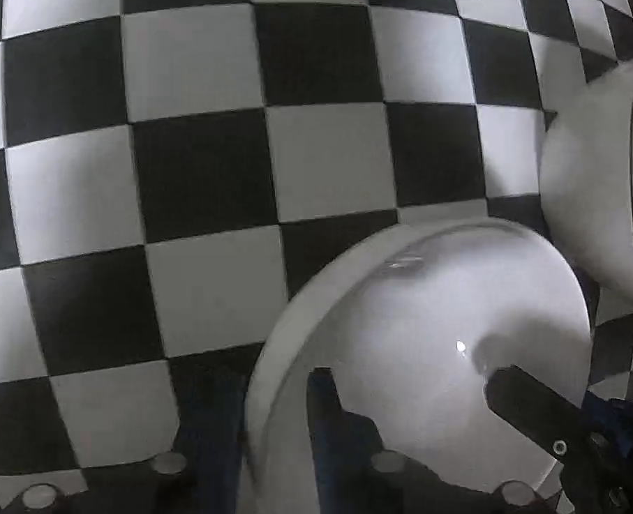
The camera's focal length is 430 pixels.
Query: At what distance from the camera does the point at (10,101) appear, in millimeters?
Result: roughly 100 mm
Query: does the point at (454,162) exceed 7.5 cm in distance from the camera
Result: yes
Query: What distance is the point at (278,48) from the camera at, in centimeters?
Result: roughly 12.5 cm
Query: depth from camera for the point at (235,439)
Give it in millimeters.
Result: roughly 88 mm
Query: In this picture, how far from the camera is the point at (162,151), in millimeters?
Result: roughly 119 mm
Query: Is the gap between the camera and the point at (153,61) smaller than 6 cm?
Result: no
